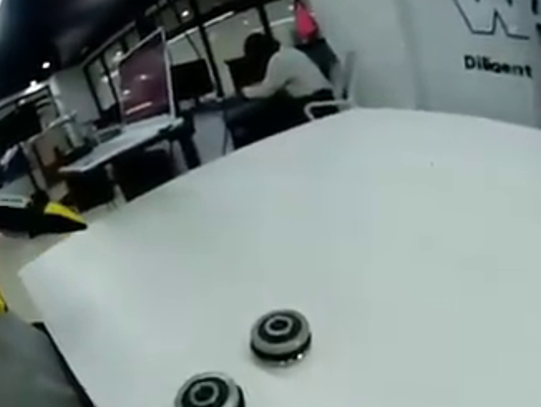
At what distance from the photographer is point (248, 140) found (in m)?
2.300

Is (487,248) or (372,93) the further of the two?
(372,93)

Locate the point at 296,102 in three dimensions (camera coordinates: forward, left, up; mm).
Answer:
(2137, -167, 641)

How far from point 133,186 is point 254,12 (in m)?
2.336

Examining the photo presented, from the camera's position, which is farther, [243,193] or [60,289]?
[243,193]

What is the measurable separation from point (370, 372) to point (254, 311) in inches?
4.54

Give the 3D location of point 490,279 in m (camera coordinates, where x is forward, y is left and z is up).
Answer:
(0.267, -0.199, -0.053)

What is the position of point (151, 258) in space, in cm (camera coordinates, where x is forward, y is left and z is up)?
(41.7, 14.8, -6.5)

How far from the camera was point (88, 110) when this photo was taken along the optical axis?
4.990 metres

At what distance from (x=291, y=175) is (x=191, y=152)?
1.430 feet

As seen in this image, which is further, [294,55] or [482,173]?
[294,55]

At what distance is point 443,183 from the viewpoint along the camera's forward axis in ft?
1.582

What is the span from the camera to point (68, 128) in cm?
400.7

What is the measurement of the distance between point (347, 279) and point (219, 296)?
0.387 ft

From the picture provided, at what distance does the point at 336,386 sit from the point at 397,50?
247.6 cm

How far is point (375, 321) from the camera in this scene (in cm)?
24.8

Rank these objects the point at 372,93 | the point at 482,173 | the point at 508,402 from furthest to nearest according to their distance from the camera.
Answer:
the point at 372,93 > the point at 482,173 > the point at 508,402

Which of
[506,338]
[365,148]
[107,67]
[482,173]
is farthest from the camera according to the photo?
[107,67]

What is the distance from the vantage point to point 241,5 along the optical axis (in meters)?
3.508

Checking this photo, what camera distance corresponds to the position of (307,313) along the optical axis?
270mm

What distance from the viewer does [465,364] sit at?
0.192m

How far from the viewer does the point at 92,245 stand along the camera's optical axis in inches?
20.01

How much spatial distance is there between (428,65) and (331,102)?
0.844 meters
